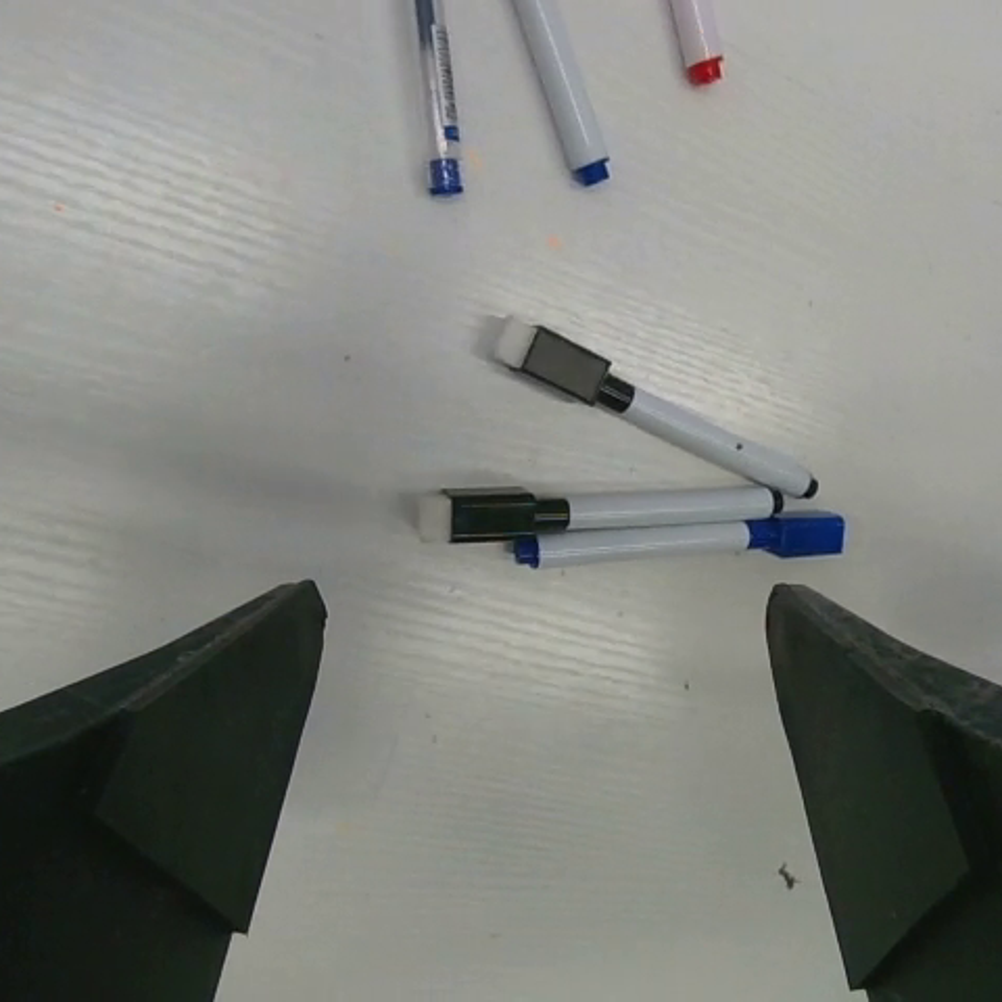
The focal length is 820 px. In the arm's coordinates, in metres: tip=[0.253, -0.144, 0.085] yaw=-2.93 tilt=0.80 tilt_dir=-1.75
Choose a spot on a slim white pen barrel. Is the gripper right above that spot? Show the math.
Slim white pen barrel: pixel (669, 422)
Going straight down, the gripper lands at: (459, 536)
Error right in the image ~ 0.061 m
Error up in the image ~ 0.028 m
Image right, in the arm's axes = (cos(yaw), sin(yaw)) = (cos(-2.93), sin(-2.93)) = (-0.978, -0.210)
Image up, in the arm's axes = (-sin(yaw), cos(yaw)) = (0.210, -0.978)
Move = error right * image right + error up * image up = 0.061 * (-0.978, -0.210) + 0.028 * (0.210, -0.978) = (-0.054, -0.040) m
New position = tip + move = (0.253, -0.144) + (-0.054, -0.040) = (0.199, -0.184) m
Distance to move = sqrt((-0.054)**2 + (-0.040)**2) = 0.067 m
Lined up (within 0.02 m)? 0.067 >= 0.02, so no
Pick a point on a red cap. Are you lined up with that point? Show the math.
Red cap: pixel (706, 72)
Going straight down, the gripper lands at: (459, 536)
Error right in the image ~ 0.070 m
Error up in the image ~ 0.120 m
Image right, in the arm's axes = (cos(yaw), sin(yaw)) = (cos(-2.93), sin(-2.93)) = (-0.978, -0.210)
Image up, in the arm's axes = (-sin(yaw), cos(yaw)) = (0.210, -0.978)
Move = error right * image right + error up * image up = 0.070 * (-0.978, -0.210) + 0.120 * (0.210, -0.978) = (-0.043, -0.132) m
New position = tip + move = (0.253, -0.144) + (-0.043, -0.132) = (0.210, -0.276) m
Distance to move = sqrt((-0.043)**2 + (-0.132)**2) = 0.139 m
Lined up (within 0.02 m)? 0.139 >= 0.02, so no
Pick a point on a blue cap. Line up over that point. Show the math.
Blue cap: pixel (808, 533)
Going straight down, the gripper lands at: (459, 536)
Error right in the image ~ 0.108 m
Error up in the image ~ -0.007 m
Image right, in the arm's axes = (cos(yaw), sin(yaw)) = (cos(-2.93), sin(-2.93)) = (-0.978, -0.210)
Image up, in the arm's axes = (-sin(yaw), cos(yaw)) = (0.210, -0.978)
Move = error right * image right + error up * image up = 0.108 * (-0.978, -0.210) + (-0.007) * (0.210, -0.978) = (-0.107, -0.016) m
New position = tip + move = (0.253, -0.144) + (-0.107, -0.016) = (0.146, -0.160) m
Distance to move = sqrt((-0.107)**2 + (-0.016)**2) = 0.108 m
Already lined up (within 0.02 m)? 0.108 >= 0.02, so no
